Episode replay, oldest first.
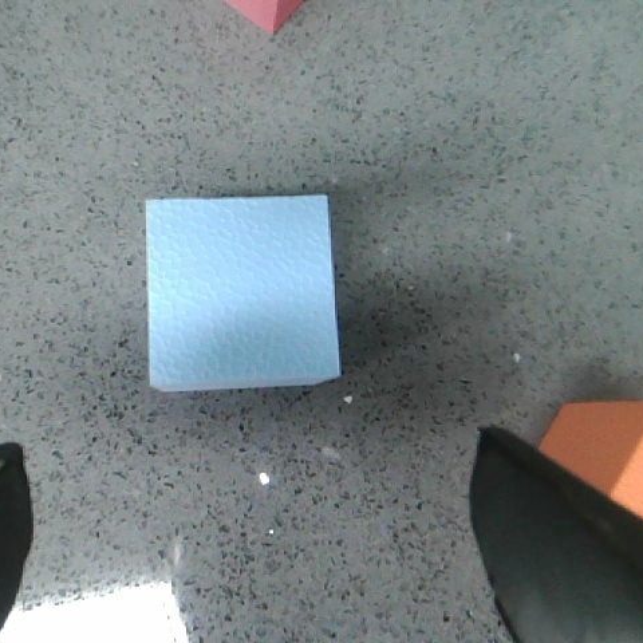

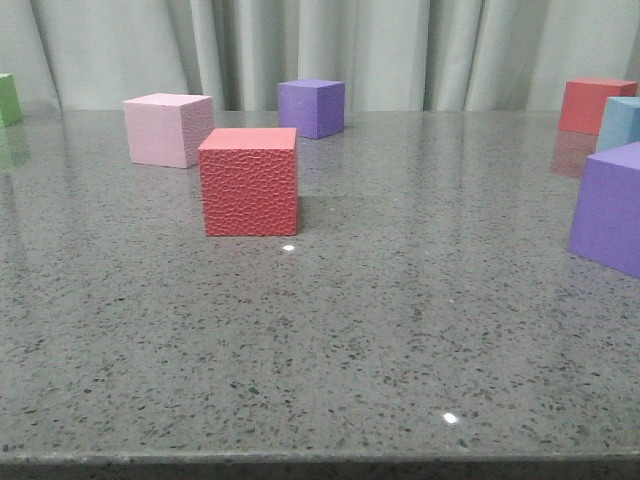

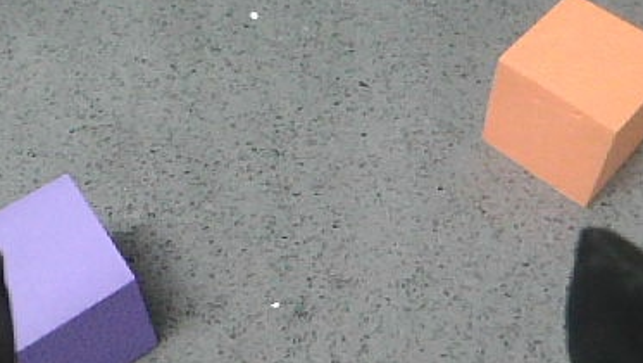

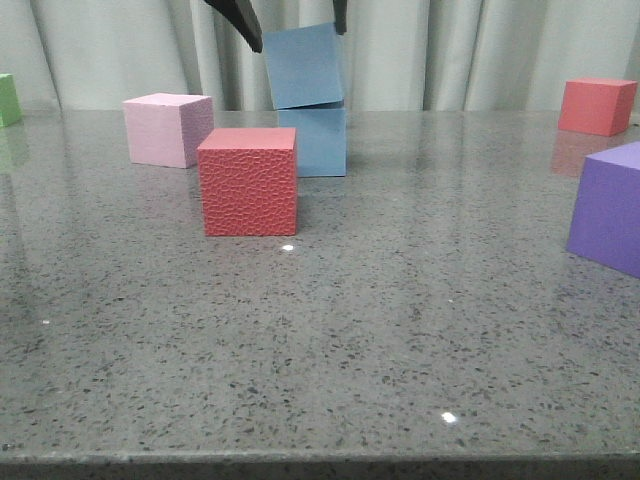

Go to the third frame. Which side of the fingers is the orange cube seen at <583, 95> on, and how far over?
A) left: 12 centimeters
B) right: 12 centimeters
B
